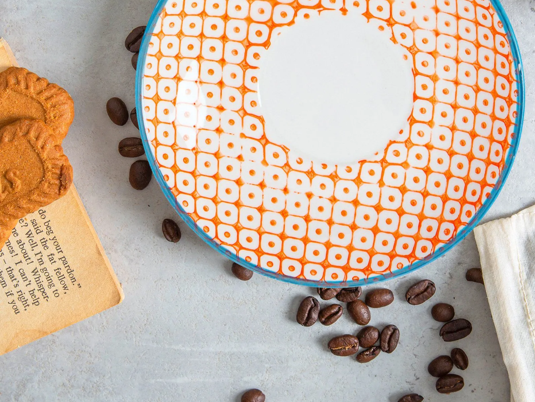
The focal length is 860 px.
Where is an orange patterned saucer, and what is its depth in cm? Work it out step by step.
Location: (330, 94)
Endpoints: (152, 16), (507, 172)
Apparent span = √((507 − 152)² + (172 − 16)²) = 388 px
True span ≈ 14.5 cm
Distance from the camera = focal length × true span / apparent span = 860 × 14.5 / 388 = 32.1 cm
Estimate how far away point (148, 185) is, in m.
0.350
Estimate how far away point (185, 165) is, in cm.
31.9
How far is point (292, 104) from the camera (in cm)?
32.6
